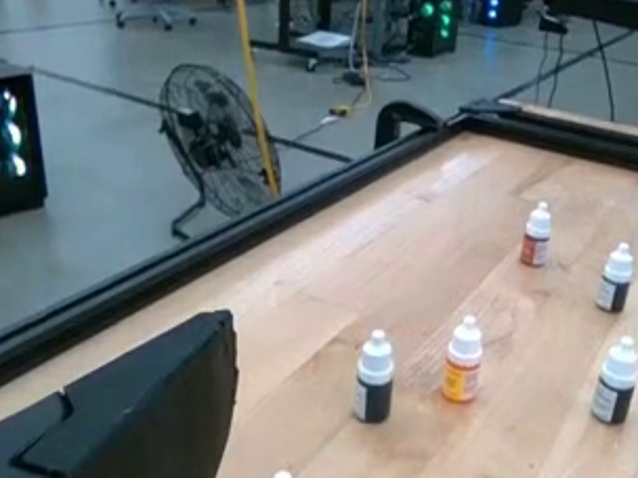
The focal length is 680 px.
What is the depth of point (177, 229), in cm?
212.4
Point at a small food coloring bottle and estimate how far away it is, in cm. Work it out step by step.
Position in the image: (462, 351)
Endpoints: (457, 401), (470, 314)
Size in the image = √((470 − 457)² + (401 − 314)²) = 88 px
True size ≈ 4.8 cm
Distance from the camera = focal length × true size ÷ size in the image = 680 × 4.8 ÷ 88 = 37.1 cm
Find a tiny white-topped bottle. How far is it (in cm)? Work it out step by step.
Position in the image: (618, 273)
Endpoints: (607, 311), (626, 244)
Size in the image = √((626 − 607)² + (311 − 244)²) = 70 px
True size ≈ 4.8 cm
Distance from the camera = focal length × true size ÷ size in the image = 680 × 4.8 ÷ 70 = 46.6 cm
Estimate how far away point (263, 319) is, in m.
0.431
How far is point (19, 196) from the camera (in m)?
2.188
